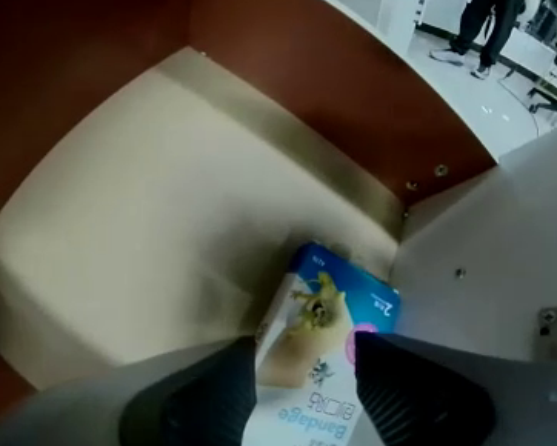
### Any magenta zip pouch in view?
No

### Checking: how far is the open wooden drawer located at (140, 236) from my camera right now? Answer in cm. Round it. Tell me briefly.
Depth: 14 cm.

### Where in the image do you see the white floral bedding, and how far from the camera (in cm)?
I can't spot any white floral bedding.

